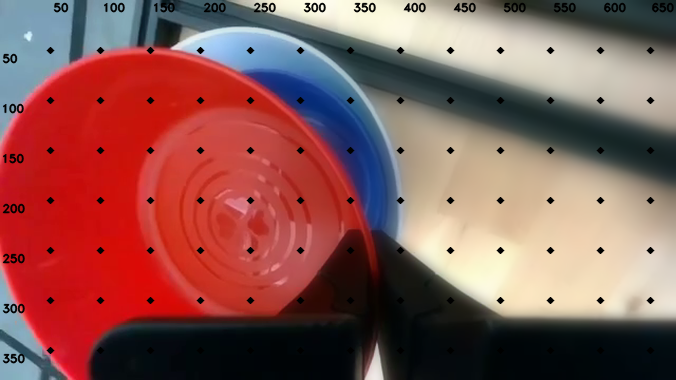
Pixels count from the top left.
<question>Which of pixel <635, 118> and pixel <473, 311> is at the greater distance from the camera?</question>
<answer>pixel <635, 118></answer>
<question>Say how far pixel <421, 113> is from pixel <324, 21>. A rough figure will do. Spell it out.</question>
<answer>three inches</answer>
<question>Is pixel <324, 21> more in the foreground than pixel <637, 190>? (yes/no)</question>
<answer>no</answer>
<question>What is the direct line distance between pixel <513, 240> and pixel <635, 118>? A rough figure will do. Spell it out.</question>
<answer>three inches</answer>
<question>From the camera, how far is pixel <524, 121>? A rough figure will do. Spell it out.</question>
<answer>six inches</answer>
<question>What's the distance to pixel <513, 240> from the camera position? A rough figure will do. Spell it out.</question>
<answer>seven inches</answer>
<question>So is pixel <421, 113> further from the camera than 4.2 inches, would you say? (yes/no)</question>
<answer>yes</answer>
